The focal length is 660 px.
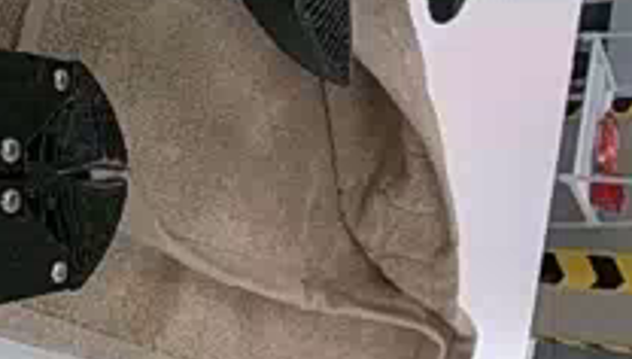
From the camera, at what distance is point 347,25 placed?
0.814ft

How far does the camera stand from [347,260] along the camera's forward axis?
1.086 ft

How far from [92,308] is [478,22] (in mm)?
378

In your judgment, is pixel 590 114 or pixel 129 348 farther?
pixel 590 114

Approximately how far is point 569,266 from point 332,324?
2.017 metres

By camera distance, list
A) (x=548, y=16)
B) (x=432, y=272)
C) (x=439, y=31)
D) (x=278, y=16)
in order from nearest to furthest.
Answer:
(x=278, y=16) → (x=432, y=272) → (x=439, y=31) → (x=548, y=16)

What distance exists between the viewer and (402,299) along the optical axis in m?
0.340

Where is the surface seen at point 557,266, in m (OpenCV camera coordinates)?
(0.812, 0.291, 2.180)

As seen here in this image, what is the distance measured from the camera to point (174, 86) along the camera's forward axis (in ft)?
0.863

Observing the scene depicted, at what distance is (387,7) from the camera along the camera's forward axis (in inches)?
11.87

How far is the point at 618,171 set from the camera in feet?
7.247

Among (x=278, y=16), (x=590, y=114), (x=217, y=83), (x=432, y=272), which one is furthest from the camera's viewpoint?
(x=590, y=114)

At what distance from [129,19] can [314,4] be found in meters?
0.071

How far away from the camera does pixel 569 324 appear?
8.336 ft

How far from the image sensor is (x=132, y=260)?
250mm

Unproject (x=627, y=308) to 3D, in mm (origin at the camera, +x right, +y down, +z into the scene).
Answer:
(1079, 448, 2234)

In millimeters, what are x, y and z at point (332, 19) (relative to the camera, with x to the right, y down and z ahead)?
(6, -58, 238)

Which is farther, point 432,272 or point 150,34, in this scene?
point 432,272

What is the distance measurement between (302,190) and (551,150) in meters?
0.399

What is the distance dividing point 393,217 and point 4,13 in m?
0.190

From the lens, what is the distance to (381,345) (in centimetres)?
35.6

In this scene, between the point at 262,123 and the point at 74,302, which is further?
the point at 262,123

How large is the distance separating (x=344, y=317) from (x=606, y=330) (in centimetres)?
247.7
